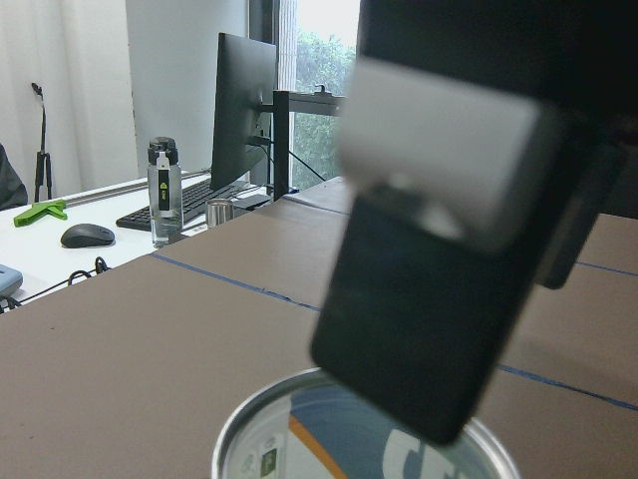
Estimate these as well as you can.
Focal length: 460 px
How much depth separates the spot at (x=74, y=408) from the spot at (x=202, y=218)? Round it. ~77 cm
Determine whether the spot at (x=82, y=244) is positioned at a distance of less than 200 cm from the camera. Yes
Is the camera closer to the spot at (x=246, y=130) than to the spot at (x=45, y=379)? No
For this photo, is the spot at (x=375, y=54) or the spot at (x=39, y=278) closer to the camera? The spot at (x=375, y=54)
